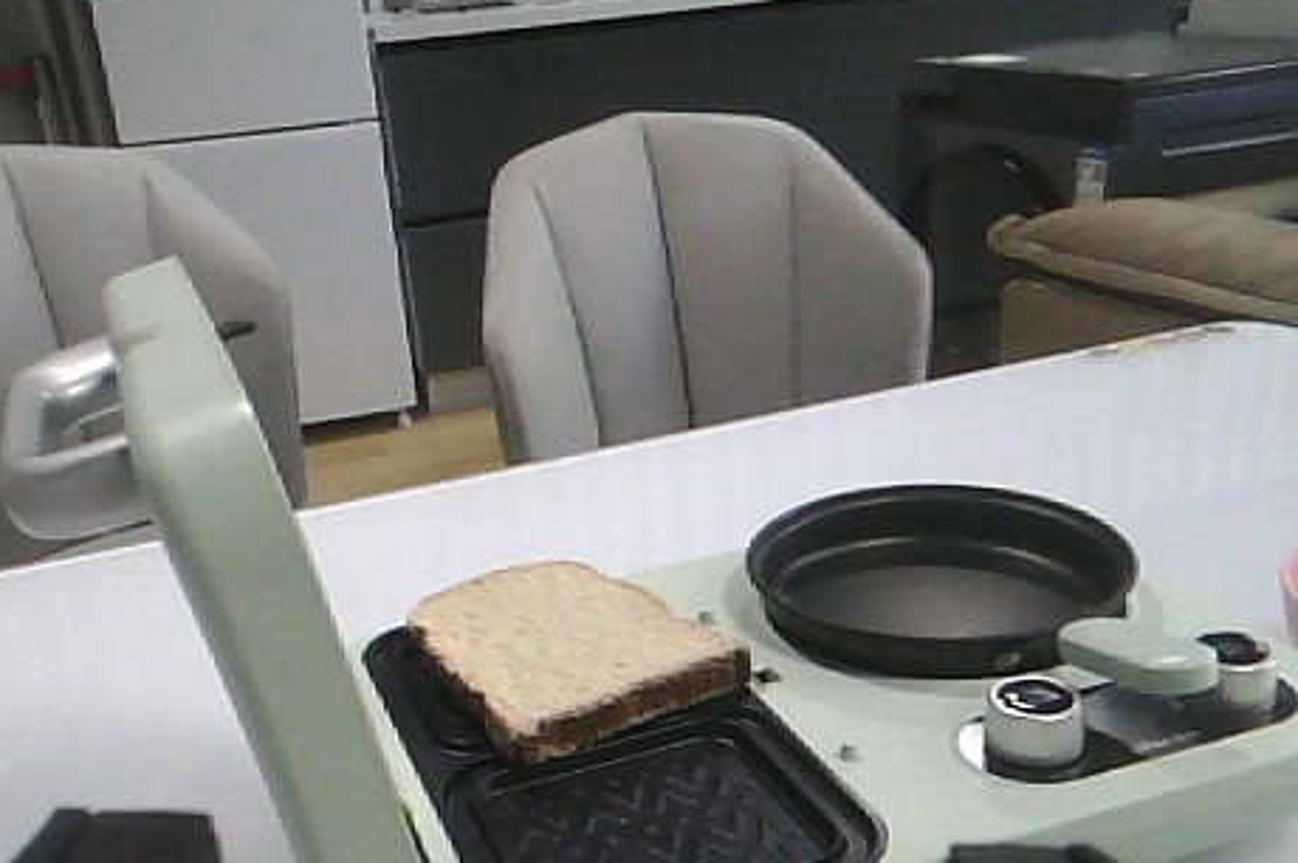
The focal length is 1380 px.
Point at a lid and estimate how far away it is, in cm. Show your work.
Position in the image: (215, 492)
Edges: (200, 626), (318, 578)
Size in the image = √((318 - 200)² + (626 - 578)²) = 127 px
Actual size ≈ 3.1 cm
Depth = focal length × actual size / size in the image = 1380 × 3.1 / 127 = 33.7 cm
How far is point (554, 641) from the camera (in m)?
0.568
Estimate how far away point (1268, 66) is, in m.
2.161
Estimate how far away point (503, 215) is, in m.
1.403
